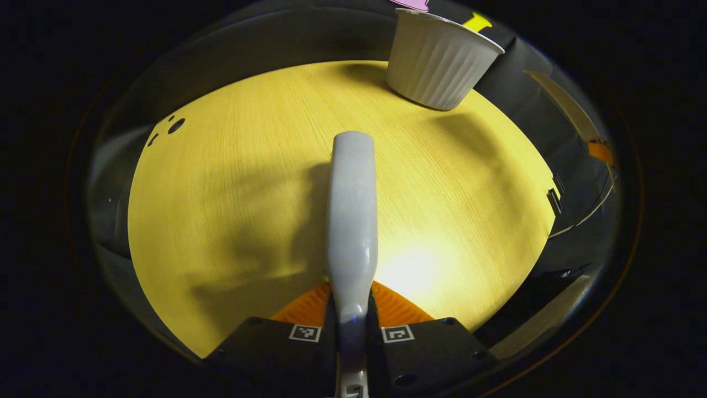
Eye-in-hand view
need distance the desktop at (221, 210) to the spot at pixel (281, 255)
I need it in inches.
4 in.

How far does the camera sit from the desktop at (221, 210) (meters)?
0.16 m.

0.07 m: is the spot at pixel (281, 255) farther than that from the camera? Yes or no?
Yes.

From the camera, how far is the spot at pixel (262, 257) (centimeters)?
15 cm.

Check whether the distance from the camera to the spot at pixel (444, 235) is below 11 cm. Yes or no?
No.

